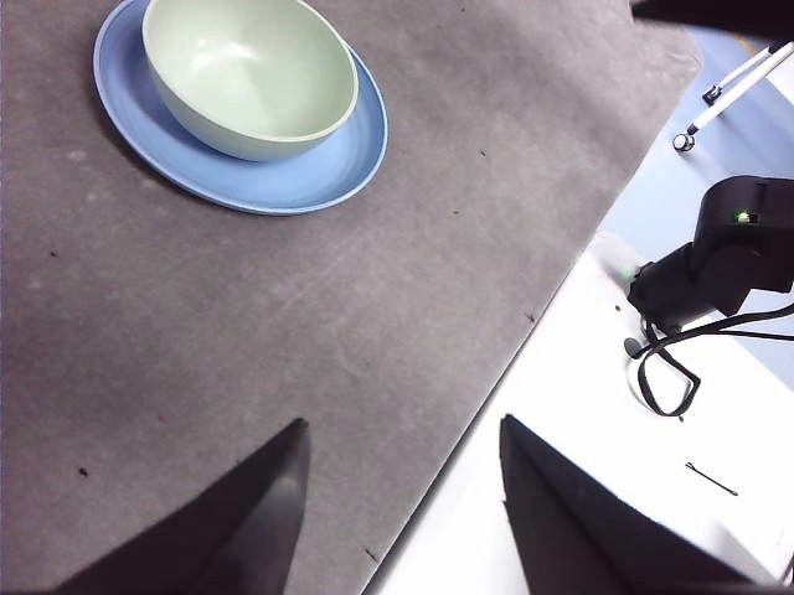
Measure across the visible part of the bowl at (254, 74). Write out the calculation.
Real size ≈ 13.5 cm
Edge pixels: (154, 80), (357, 80)
Size in pixels = 357 − 154 = 203 px
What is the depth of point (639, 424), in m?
0.458
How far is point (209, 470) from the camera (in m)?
0.306
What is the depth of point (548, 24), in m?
0.657
